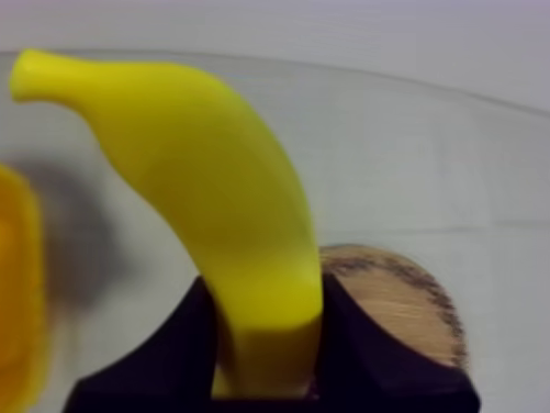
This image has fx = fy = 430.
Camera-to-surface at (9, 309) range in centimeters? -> Roughly 36.3 centimetres.
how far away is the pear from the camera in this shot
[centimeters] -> I can't find the pear in this picture.
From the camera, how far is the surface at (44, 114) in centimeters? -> The camera is 43.2 centimetres from the surface at (44, 114).
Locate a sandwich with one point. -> I can't tell, because I don't see any sandwich.
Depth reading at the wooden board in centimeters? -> Close to 48.6 centimetres.
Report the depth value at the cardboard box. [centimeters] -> I can't find the cardboard box in this picture.
